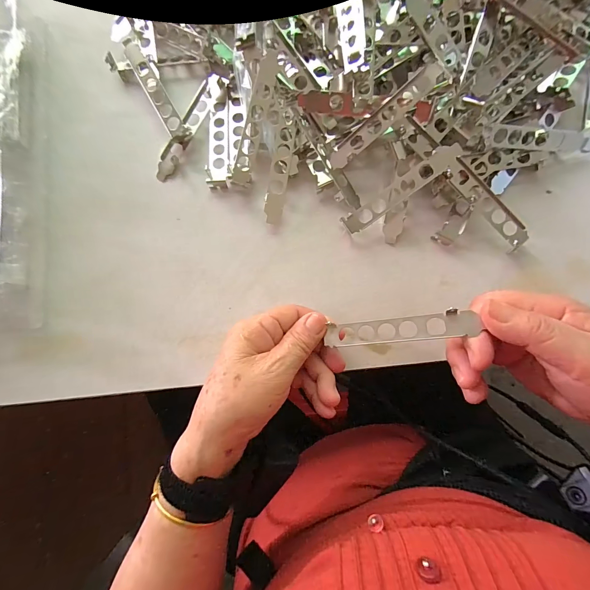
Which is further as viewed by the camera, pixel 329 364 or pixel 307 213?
pixel 307 213

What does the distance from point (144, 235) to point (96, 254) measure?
0.169 ft

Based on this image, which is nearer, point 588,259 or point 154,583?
point 154,583

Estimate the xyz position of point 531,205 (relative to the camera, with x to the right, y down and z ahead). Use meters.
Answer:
(0.233, -0.088, 0.297)

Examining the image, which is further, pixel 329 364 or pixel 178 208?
pixel 178 208

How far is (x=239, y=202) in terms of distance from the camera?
12.05 inches

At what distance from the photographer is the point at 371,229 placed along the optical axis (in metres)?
0.299

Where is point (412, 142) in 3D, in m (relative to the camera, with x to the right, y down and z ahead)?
(0.107, -0.138, 0.273)

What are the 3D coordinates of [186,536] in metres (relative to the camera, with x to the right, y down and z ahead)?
(-0.078, 0.176, 0.219)

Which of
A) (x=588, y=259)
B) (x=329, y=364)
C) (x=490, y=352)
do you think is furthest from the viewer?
(x=588, y=259)

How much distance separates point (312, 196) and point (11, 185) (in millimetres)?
297

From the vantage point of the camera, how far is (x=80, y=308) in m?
0.296

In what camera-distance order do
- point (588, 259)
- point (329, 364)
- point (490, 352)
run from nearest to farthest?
point (490, 352) → point (329, 364) → point (588, 259)

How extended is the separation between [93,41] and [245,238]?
0.280m

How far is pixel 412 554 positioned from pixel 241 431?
0.128 meters

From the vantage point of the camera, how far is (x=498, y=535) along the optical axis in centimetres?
19.0

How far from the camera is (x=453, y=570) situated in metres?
0.171

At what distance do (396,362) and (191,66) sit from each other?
0.375 metres

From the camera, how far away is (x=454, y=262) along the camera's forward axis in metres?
0.294

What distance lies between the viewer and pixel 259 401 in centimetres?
20.9

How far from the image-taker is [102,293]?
296 mm

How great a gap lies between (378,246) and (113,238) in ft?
0.868

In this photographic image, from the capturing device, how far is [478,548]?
7.14 inches
